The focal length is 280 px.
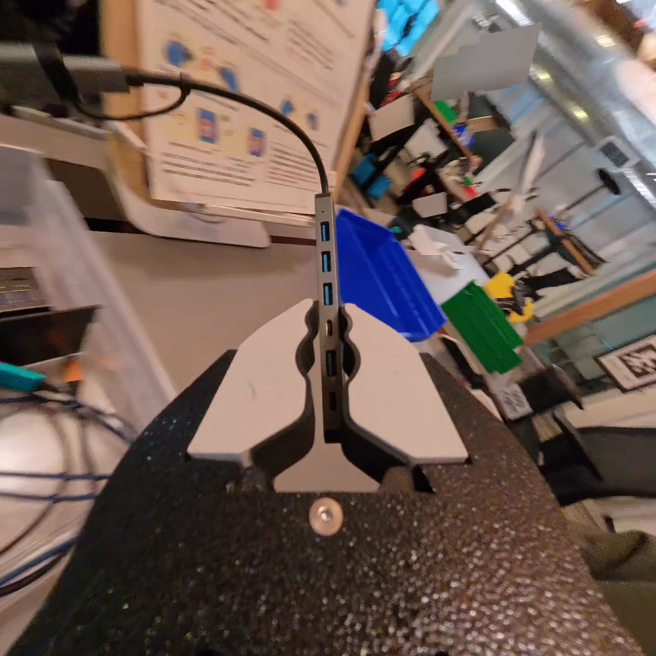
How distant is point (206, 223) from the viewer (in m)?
0.45

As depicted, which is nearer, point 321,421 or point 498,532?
point 498,532

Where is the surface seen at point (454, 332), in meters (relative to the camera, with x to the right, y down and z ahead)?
(0.405, 0.016, 0.877)

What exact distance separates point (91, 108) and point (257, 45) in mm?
172

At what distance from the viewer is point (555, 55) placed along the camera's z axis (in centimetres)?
445.1

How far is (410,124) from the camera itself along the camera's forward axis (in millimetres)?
3031

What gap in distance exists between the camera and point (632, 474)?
99.3cm

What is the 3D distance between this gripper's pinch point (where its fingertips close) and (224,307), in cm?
29.1

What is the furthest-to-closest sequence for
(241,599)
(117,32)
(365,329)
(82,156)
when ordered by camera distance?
(82,156) > (117,32) > (365,329) > (241,599)

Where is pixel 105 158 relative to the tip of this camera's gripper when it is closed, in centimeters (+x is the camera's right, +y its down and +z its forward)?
(-32.1, -23.5, 25.4)

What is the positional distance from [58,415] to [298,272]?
405 mm

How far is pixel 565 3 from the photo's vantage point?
12.788 feet

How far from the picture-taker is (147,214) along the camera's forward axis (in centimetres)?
38.8

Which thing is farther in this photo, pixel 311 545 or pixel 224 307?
pixel 224 307

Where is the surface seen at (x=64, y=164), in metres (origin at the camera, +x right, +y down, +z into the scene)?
(-0.336, -0.209, 0.351)

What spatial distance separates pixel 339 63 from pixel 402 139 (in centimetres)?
337.3

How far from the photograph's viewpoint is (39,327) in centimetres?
20.0

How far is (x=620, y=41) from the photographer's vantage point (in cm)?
370.7

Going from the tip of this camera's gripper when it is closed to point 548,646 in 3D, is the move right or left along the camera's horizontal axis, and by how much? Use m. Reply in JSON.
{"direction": "right", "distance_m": 0.030}

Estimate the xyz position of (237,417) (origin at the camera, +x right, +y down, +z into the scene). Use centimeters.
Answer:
(-2.3, 2.3, 7.2)

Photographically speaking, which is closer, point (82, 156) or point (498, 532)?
point (498, 532)

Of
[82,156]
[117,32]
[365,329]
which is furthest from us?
[82,156]

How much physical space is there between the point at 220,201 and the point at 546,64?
24.080 ft

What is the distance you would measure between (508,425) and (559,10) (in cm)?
669.9

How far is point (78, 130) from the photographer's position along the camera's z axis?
1.284 ft

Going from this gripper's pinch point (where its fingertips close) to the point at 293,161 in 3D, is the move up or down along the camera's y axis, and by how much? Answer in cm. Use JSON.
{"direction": "up", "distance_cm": 22.4}

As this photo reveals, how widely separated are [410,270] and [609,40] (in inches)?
238.11
